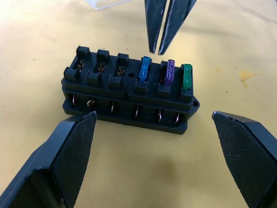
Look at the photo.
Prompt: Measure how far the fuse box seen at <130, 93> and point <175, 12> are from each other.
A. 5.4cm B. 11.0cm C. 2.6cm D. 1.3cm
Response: A

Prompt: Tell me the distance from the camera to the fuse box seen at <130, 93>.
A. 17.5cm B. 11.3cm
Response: B

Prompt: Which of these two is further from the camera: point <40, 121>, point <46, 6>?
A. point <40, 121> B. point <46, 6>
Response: B

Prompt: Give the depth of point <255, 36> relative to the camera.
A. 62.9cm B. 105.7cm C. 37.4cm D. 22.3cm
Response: D

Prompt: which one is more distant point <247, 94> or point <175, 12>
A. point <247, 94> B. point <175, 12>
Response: A

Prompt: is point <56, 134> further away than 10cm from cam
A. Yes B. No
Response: B

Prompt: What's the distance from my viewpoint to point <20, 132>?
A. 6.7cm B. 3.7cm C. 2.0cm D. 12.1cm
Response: D

